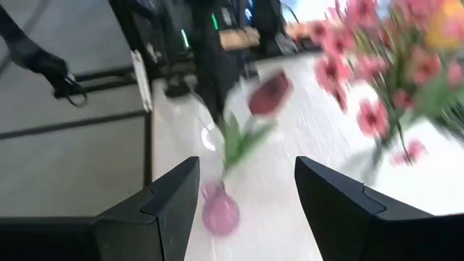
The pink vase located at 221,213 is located 32.6 cm from the end effector's fingertips.
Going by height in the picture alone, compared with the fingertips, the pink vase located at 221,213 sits lower.
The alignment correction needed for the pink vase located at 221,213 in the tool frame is 2.8 cm to the left and 22.4 cm down.
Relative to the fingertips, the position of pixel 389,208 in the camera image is lower.
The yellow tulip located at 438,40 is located 25.6 cm from the end effector's fingertips.
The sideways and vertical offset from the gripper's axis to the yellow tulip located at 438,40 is 19.6 cm to the right and 5.6 cm up.
